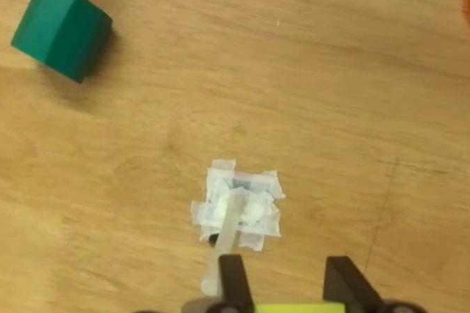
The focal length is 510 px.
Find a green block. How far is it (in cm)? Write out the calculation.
Position in the image: (63, 31)
Opposite edges: (26, 10), (101, 51)
Size in pixels = √((101 − 26)² + (51 − 10)²) = 85 px
Actual size ≈ 4.1 cm
Distance from the camera = focal length × actual size ÷ size in pixels = 510 × 4.1 ÷ 85 = 24.6 cm
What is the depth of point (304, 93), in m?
0.270
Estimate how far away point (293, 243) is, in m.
0.278
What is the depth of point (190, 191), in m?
0.284
